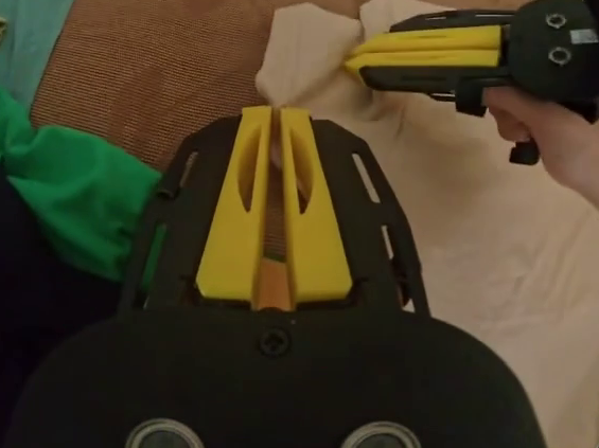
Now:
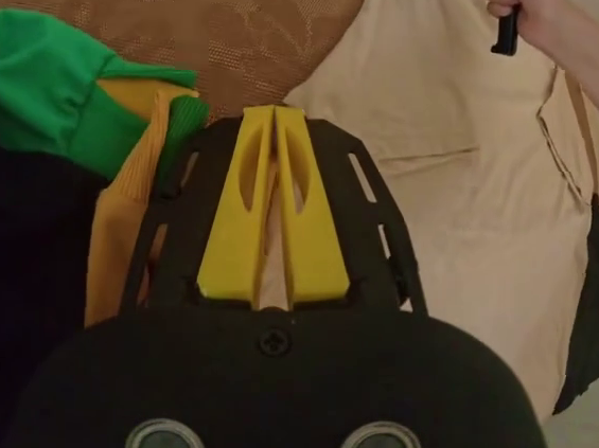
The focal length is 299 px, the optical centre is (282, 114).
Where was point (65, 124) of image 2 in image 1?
[118, 252]
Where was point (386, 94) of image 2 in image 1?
[431, 196]
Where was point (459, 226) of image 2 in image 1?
[501, 317]
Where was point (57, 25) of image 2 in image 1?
[105, 151]
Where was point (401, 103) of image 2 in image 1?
[446, 202]
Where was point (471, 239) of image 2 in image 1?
[512, 328]
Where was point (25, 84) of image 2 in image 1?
[80, 216]
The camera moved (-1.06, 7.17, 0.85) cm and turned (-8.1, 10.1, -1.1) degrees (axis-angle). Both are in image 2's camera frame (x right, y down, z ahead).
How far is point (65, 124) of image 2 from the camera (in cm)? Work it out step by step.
In image 1: (118, 252)
Lens distortion: too large to triangulate
Estimated depth ≈ 18.0 cm
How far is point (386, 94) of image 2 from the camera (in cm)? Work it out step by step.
In image 1: (431, 196)
Lens distortion: too large to triangulate
Estimated depth ≈ 33.2 cm
